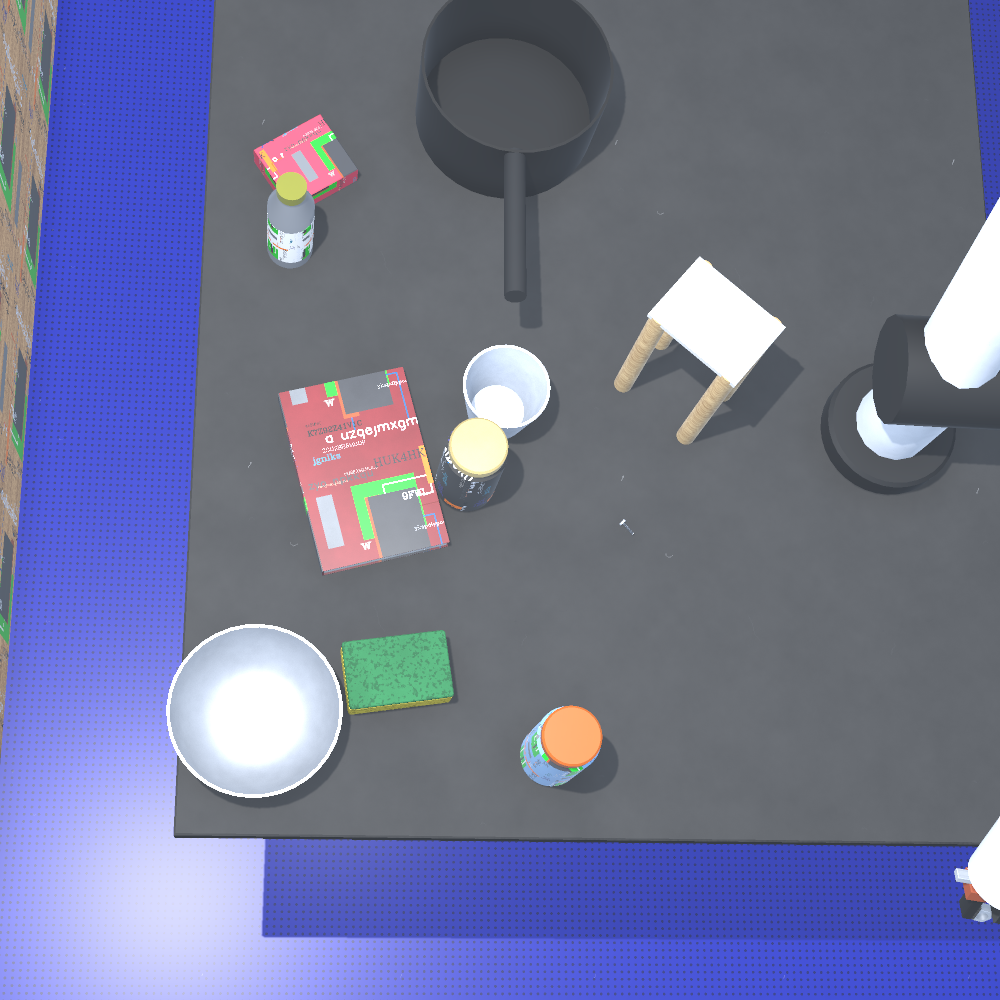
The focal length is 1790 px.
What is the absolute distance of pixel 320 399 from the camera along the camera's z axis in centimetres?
182.3

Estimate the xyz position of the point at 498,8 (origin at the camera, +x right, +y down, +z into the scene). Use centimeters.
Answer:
(-0.2, -52.6, 191.9)

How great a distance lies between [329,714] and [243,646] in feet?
0.35

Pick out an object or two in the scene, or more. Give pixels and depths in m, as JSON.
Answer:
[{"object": "cup", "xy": [506, 387], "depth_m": 1.867}, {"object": "sponge", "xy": [396, 672], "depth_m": 1.738}]

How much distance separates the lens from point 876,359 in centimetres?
176.3

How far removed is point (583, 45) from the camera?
191.8 centimetres

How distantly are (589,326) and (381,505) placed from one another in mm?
303

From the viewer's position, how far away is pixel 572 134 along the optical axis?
1.96m

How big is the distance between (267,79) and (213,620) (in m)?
0.60

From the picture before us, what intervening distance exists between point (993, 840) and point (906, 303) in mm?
673

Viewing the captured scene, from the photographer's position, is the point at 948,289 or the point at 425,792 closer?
the point at 948,289

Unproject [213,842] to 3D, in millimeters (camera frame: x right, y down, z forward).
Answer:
(-412, 493, 2584)

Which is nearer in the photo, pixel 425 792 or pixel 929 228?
pixel 425 792

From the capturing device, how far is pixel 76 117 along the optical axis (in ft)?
9.39

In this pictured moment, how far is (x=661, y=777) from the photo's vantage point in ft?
5.84

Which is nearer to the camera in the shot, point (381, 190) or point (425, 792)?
point (425, 792)

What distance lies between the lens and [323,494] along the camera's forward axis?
1.80 meters

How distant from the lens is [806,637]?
1838mm
